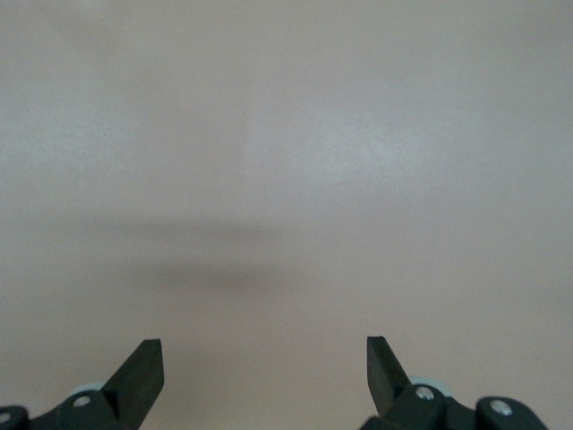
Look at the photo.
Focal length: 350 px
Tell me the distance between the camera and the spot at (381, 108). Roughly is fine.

23 in.

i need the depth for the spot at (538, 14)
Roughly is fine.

22 in.

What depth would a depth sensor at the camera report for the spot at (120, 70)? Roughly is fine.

23 in.

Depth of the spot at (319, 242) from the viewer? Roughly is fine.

24 in.

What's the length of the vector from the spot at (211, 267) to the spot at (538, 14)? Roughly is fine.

27 in.

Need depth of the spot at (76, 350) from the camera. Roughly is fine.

25 in.

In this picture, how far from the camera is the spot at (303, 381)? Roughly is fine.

25 in.

